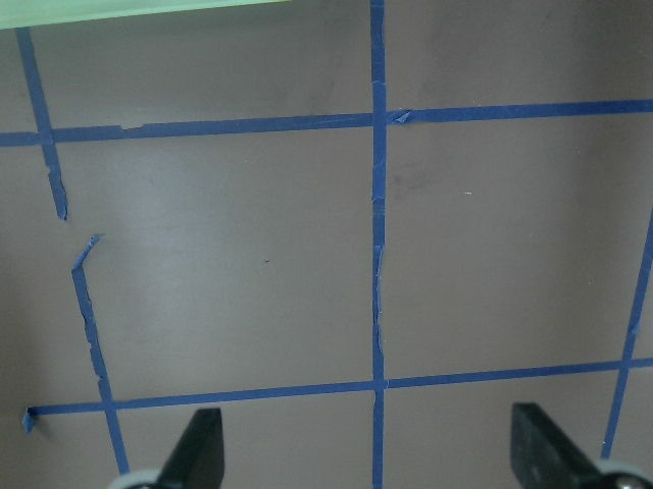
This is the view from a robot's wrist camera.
Q: Is it the spot at pixel 362,472 or the spot at pixel 351,87 that's farther from the camera?
A: the spot at pixel 362,472
